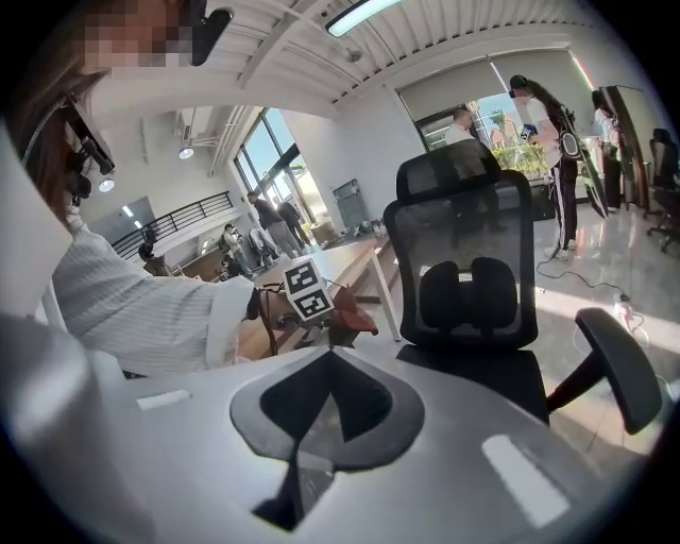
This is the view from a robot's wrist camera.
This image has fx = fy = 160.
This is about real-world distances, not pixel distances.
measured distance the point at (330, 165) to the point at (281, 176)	226.1 cm
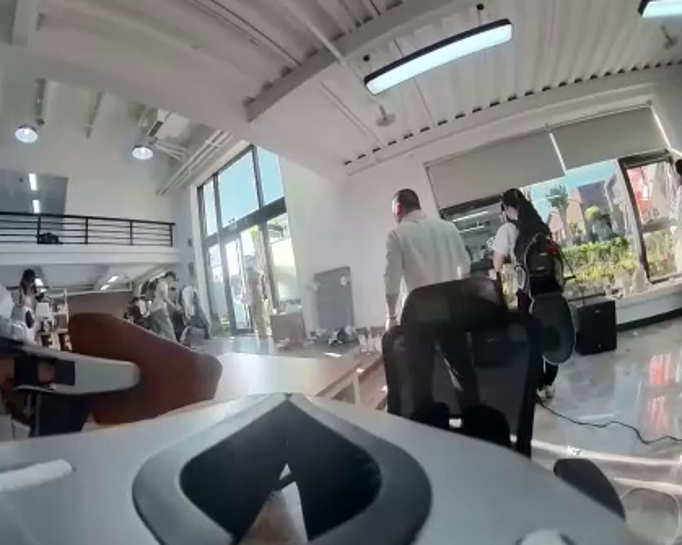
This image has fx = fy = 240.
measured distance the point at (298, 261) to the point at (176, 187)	550.8 cm
